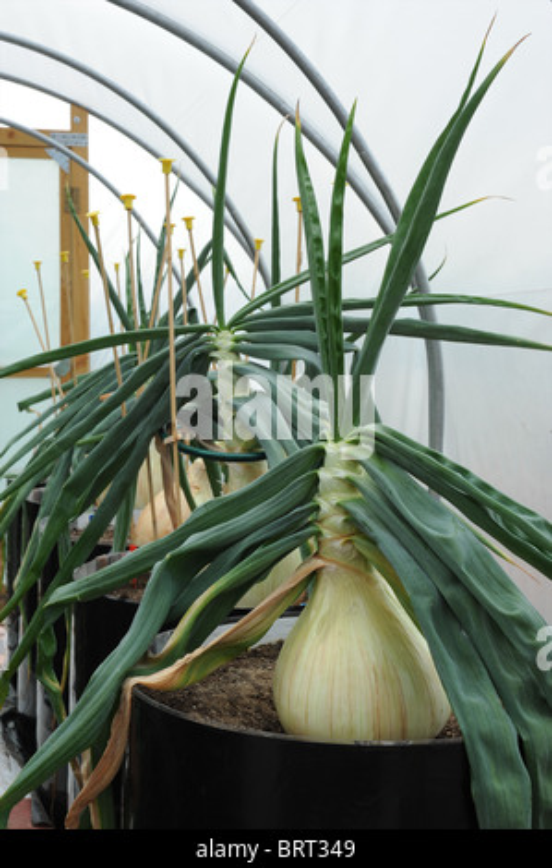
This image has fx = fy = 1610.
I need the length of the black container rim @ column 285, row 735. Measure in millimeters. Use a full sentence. Physically, the black container rim @ column 285, row 735 is about 375 millimeters in length.
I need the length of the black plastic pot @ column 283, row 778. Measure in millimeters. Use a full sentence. Physically, the black plastic pot @ column 283, row 778 is about 360 millimeters in length.
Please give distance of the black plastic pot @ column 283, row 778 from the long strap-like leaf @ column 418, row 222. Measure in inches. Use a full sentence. As the crow flies, the black plastic pot @ column 283, row 778 to the long strap-like leaf @ column 418, row 222 is 24.1 inches.
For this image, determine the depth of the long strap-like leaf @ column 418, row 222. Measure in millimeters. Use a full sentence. The long strap-like leaf @ column 418, row 222 is at a depth of 1756 millimeters.
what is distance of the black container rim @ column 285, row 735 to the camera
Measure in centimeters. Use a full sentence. The black container rim @ column 285, row 735 appears at a camera distance of 170.6 centimeters.
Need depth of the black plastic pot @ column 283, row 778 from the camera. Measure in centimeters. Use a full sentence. From the viewpoint of this photo, the black plastic pot @ column 283, row 778 is 169.8 centimeters away.
